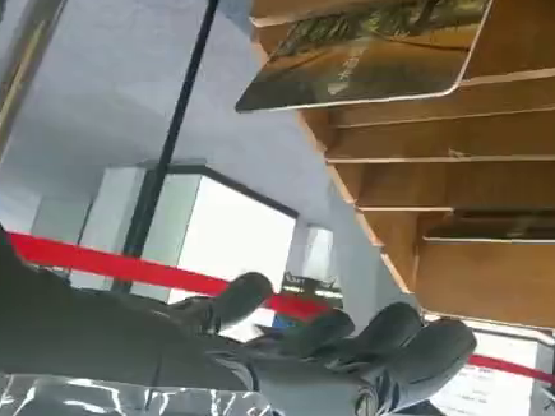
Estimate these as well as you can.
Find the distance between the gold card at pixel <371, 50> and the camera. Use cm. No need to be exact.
12 cm

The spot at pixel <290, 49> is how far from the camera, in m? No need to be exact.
0.14 m

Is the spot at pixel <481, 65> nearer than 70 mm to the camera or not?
nope

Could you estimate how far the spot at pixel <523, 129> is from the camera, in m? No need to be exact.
0.15 m

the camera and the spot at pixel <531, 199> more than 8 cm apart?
yep

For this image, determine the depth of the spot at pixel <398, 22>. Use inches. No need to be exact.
5 in

